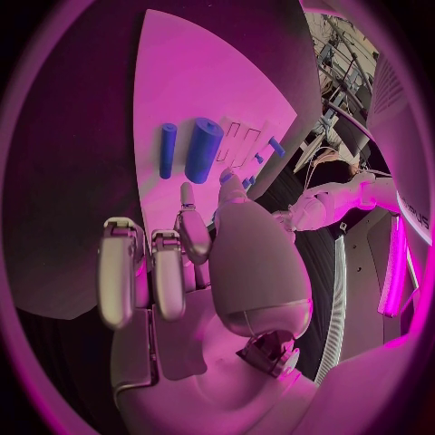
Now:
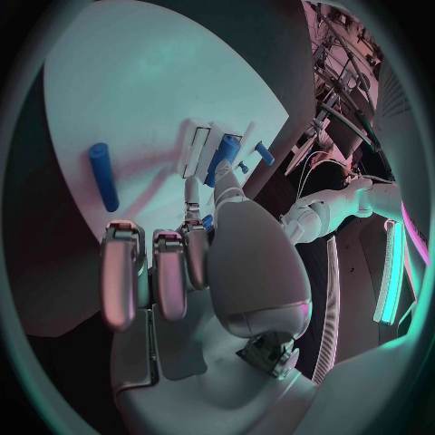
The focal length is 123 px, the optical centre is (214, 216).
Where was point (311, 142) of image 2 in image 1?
[319, 140]
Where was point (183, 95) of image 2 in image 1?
[224, 99]
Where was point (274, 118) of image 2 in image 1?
[284, 116]
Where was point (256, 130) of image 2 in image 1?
[269, 127]
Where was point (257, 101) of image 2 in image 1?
[272, 104]
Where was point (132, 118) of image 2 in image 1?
[192, 110]
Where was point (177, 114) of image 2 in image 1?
[218, 112]
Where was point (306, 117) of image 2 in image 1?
[313, 115]
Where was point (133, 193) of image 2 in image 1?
[179, 168]
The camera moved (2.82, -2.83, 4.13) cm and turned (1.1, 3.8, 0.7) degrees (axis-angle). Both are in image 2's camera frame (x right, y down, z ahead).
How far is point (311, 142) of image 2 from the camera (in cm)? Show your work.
Match in image 1: (319, 140)
Lens distortion: too large to triangulate
Depth ≈ 118.8 cm
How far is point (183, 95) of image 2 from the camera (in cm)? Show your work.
Match in image 1: (224, 99)
Lens distortion: too large to triangulate
Depth ≈ 8.2 cm
